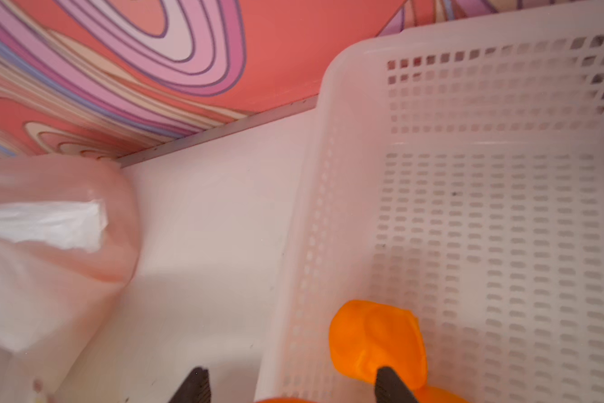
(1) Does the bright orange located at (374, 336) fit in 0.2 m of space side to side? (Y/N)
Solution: Y
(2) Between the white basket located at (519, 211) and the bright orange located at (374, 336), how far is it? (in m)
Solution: 0.174 m
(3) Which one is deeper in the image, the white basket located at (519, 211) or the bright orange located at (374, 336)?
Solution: the white basket
